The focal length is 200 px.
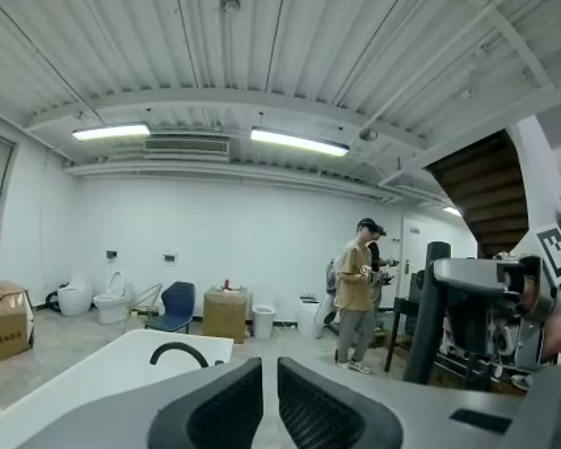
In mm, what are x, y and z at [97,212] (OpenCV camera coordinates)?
(-3363, -381, 2892)

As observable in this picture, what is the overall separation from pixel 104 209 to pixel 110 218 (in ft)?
0.817

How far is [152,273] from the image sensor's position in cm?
291.0

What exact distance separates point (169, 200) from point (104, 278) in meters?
1.893

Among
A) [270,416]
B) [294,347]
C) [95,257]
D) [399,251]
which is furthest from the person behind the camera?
[399,251]

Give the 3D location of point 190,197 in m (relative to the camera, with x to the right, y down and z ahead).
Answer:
(-1.529, -0.498, 3.253)

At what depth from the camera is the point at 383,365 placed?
186.3cm

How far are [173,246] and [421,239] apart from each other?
5.085m

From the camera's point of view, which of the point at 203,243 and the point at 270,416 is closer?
the point at 270,416

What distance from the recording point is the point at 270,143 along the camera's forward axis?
9.928 ft

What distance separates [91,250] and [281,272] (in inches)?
140.57

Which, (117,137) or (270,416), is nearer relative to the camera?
(270,416)

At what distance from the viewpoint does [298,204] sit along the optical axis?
3.591 m

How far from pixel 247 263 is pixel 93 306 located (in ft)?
9.871

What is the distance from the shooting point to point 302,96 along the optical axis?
6.781ft

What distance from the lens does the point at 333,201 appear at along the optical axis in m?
3.748

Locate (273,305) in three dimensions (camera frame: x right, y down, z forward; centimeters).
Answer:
(-10.8, 127.2, 294.9)

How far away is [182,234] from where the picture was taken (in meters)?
3.123

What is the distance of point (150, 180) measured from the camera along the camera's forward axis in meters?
3.171

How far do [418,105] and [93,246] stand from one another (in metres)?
5.231

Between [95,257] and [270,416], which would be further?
[95,257]

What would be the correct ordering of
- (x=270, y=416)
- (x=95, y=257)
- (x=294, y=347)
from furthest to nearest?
(x=95, y=257) → (x=294, y=347) → (x=270, y=416)

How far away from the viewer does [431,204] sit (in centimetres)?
392.9
